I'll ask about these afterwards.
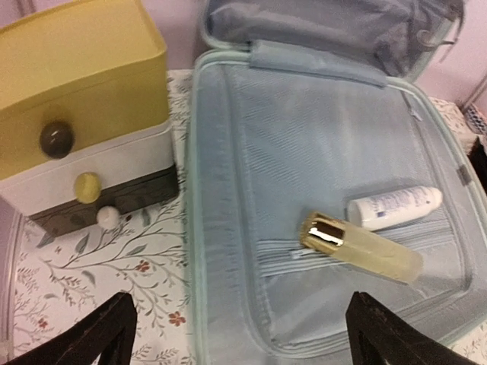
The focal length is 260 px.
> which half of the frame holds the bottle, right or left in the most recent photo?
Right
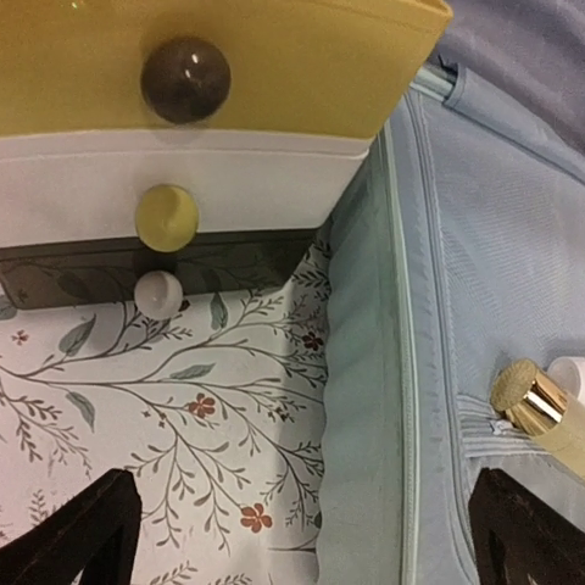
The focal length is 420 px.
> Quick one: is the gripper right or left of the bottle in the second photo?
Left
